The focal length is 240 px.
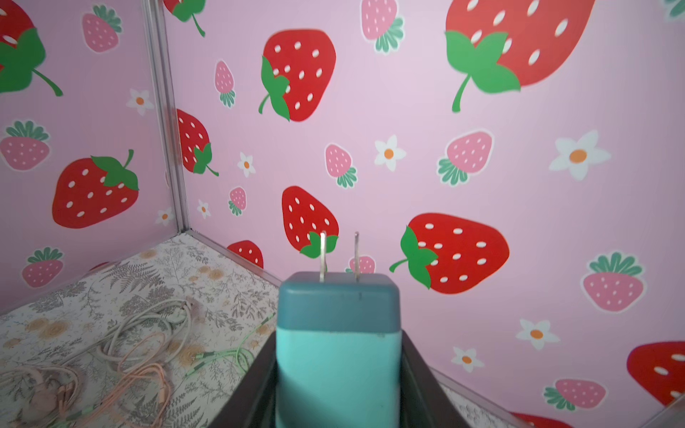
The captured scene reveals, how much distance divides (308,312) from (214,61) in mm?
695

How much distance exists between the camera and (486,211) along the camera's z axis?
1.379 ft

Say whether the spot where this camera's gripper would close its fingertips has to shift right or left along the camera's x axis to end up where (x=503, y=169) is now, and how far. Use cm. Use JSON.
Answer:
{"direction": "right", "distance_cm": 27.0}

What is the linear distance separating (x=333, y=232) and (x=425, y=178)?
0.246 meters

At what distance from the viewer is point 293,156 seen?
0.573 meters

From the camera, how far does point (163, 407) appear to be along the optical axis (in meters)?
0.401

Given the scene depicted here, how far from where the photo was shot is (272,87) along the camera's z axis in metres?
0.539

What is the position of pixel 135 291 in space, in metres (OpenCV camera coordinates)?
(-0.496, 0.191, 0.587)

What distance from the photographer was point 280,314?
0.079 meters

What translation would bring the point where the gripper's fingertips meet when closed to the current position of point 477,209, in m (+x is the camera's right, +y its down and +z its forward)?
(0.249, -0.048, 0.332)

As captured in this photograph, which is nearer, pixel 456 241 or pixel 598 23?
pixel 598 23

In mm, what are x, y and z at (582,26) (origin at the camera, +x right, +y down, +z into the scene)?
(310, -216, 304)

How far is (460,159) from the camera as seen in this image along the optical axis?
0.414 m

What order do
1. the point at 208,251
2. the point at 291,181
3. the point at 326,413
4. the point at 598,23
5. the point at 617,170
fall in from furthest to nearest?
the point at 208,251
the point at 291,181
the point at 617,170
the point at 598,23
the point at 326,413

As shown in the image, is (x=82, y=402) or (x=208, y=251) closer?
(x=82, y=402)

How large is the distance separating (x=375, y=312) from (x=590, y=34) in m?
0.450

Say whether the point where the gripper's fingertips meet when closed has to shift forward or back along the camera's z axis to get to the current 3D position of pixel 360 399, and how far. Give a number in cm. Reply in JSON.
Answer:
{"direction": "back", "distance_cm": 2.0}

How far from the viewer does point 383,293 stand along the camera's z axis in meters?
0.077

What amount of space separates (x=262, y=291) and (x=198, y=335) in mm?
171

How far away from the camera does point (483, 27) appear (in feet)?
1.140

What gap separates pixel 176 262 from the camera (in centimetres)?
68.9

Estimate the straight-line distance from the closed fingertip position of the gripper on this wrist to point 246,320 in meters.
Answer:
0.561

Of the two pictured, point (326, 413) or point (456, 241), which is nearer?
point (326, 413)

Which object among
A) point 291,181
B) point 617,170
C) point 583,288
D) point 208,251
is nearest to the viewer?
point 617,170

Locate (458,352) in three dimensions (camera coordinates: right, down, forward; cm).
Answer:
(26.3, 29.5, 52.6)

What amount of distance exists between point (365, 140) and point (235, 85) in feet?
1.169

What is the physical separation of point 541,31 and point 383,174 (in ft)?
0.956
